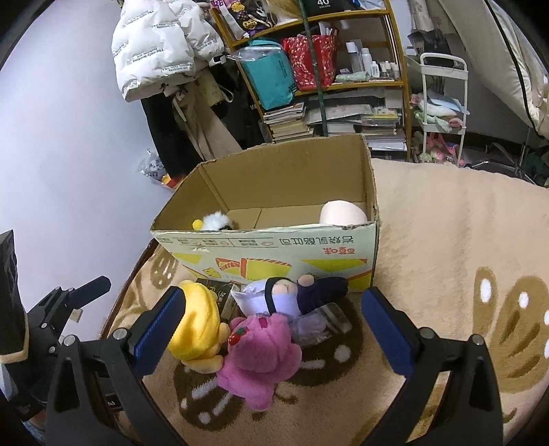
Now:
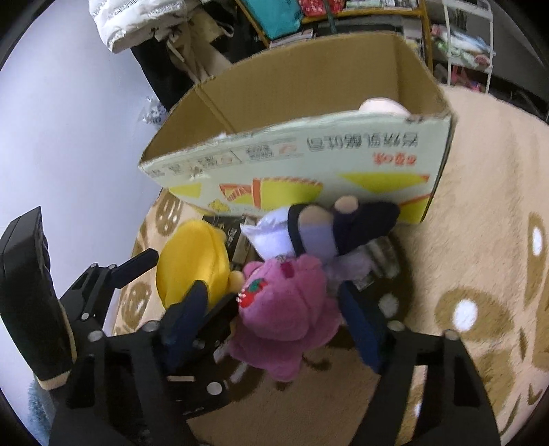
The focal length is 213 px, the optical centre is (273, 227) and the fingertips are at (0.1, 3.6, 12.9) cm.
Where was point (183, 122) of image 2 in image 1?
[187, 198]
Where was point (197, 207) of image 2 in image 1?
[194, 270]
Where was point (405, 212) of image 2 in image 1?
[352, 284]
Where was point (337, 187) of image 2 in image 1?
[301, 267]
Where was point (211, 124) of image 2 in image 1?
[209, 201]
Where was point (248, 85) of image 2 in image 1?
[242, 172]
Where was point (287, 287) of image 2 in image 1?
[263, 333]
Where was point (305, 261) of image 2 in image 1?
[275, 317]
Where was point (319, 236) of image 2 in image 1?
[287, 302]
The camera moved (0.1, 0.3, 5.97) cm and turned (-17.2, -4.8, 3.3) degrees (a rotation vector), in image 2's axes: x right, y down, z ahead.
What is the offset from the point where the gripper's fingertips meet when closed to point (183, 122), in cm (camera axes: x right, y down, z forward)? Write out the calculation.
Same point in image 1: (187, 198)
Lens distortion: too large to triangulate
Depth by eye ≈ 21.3 cm
Right of the camera ≈ -10.6 cm
Down from the camera ≈ -12.4 cm
Offset = (right, down, depth) - fingertips = (-10.6, -12.4, 21.3) - (0.1, 3.6, 12.9) = (-10.7, -16.0, 8.4) cm
Is that point where the fingertips would close? no
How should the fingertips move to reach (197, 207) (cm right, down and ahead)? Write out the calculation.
Same point in image 1: (194, 270)
Lens distortion: too large to triangulate
Depth by eye ≈ 23.1 cm
Right of the camera ≈ -8.6 cm
Down from the camera ≈ -2.4 cm
Offset = (right, down, depth) - fingertips = (-8.6, -2.4, 23.1) - (0.1, 3.6, 12.9) = (-8.7, -6.0, 10.2) cm
Is that point where the fingertips would close? no
